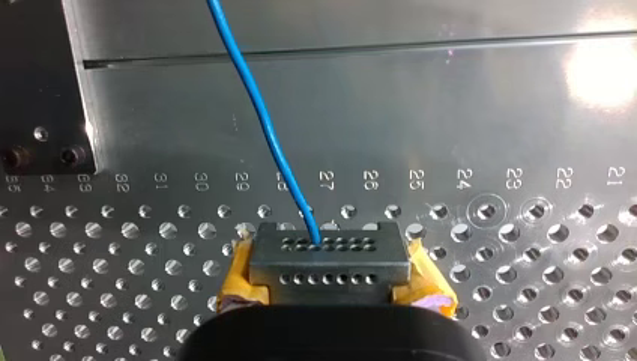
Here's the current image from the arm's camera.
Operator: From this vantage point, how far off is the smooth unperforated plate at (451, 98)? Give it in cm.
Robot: 18.7 cm
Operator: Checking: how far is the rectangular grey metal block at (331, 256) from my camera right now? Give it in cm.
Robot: 11.6 cm
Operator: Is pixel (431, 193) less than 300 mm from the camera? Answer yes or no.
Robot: Yes
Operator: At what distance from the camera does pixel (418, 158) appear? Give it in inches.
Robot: 7.7 in
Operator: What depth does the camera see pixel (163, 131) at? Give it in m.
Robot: 0.209 m
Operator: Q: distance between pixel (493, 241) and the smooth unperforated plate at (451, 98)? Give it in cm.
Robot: 6.7 cm
